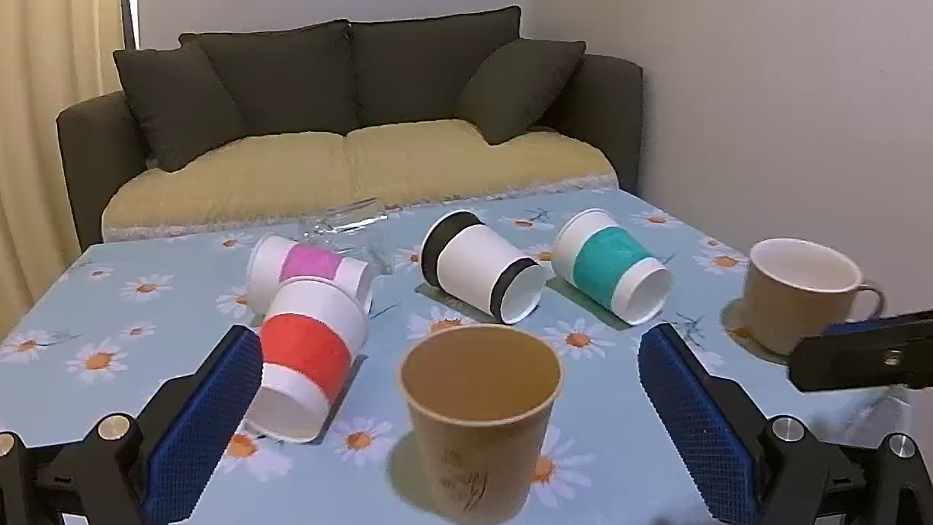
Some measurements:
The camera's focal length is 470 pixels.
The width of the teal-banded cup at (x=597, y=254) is 6.0 centimeters.
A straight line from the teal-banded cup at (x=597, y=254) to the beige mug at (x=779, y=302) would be 15.3 centimeters long.
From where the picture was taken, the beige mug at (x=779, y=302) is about 27.1 centimeters away.
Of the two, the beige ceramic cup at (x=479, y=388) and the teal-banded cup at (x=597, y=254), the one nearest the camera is the beige ceramic cup.
